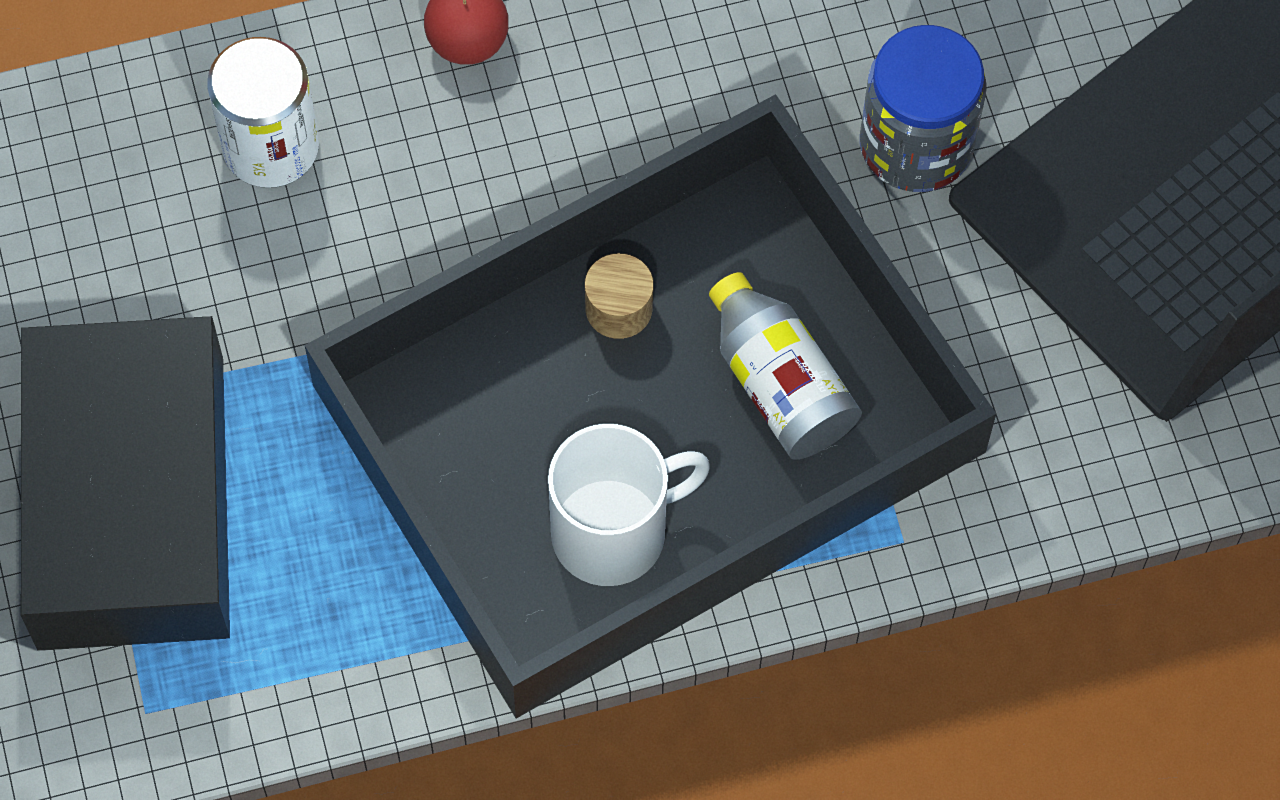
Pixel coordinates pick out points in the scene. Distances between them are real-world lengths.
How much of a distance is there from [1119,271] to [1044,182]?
0.091 metres

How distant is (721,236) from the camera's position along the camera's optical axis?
2574 mm

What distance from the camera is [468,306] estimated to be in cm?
253.2

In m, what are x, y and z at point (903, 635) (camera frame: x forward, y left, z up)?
(3.202, -0.248, -0.221)

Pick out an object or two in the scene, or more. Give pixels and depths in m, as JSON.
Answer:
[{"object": "cylinder", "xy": [618, 296], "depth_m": 2.508}, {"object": "box", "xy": [123, 484], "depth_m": 2.412}]

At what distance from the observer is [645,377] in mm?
2528

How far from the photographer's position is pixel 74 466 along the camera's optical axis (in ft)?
7.929

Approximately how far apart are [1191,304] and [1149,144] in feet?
0.447

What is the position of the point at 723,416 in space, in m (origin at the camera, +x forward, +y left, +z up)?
(2.516, -0.062, -0.012)

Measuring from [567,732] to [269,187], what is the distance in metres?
0.775

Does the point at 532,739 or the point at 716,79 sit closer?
the point at 716,79

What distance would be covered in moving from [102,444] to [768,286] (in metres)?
0.511

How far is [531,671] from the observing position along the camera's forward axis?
7.753ft

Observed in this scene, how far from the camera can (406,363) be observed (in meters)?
2.531

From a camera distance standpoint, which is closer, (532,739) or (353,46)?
(353,46)

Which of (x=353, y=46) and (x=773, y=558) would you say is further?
(x=353, y=46)

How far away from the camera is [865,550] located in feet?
8.136

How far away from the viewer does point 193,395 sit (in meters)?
2.439
